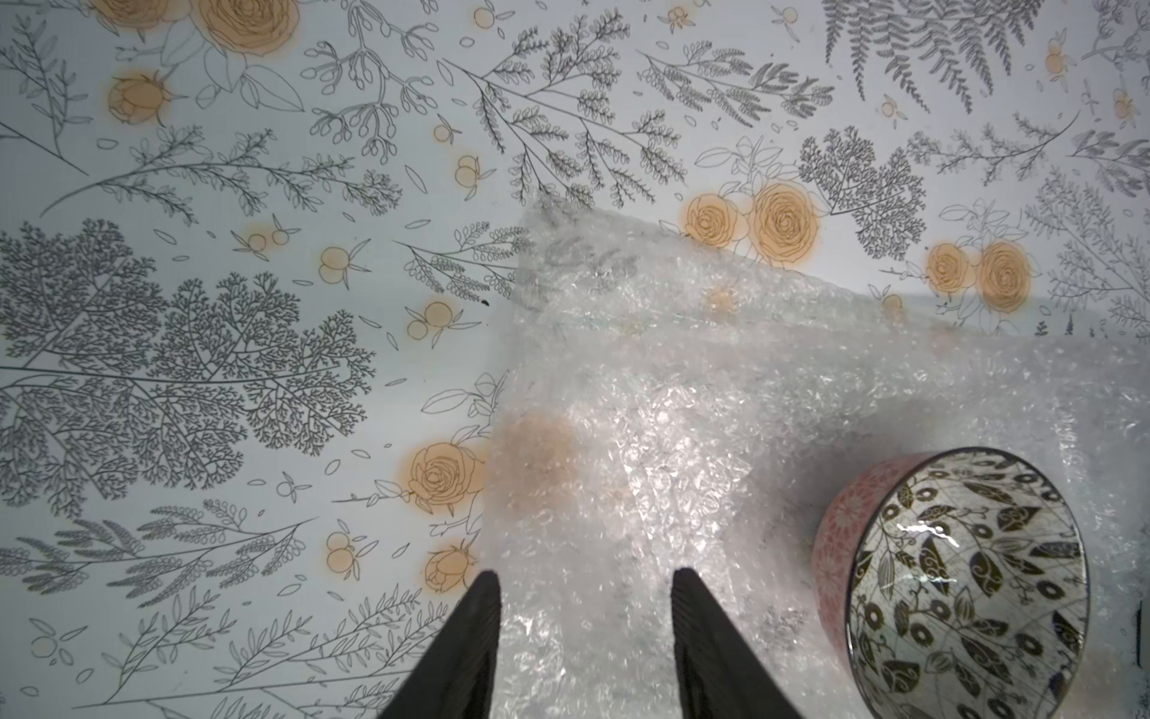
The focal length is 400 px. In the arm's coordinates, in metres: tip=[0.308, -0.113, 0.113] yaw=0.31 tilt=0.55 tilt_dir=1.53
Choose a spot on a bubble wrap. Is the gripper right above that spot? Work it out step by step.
Bubble wrap: pixel (716, 385)
Going straight down, the gripper lands at: (539, 482)
Error right in the picture ≈ 0.090 m
Error up in the picture ≈ 0.041 m
Picture right, in the arm's axes = (cos(yaw), sin(yaw)) = (cos(0.31), sin(0.31)) = (0.952, 0.305)
Picture up, in the arm's axes = (-sin(yaw), cos(yaw)) = (-0.305, 0.952)
Move = error right × picture right + error up × picture up = 0.090 × (0.952, 0.305) + 0.041 × (-0.305, 0.952) = (0.073, 0.066) m
New position = tip + move = (0.308, -0.113) + (0.073, 0.066) = (0.381, -0.047) m
Length of the move = √(0.073² + 0.066²) = 0.098 m
Lined up (within 0.02 m)? 0.098 ≥ 0.02, so no
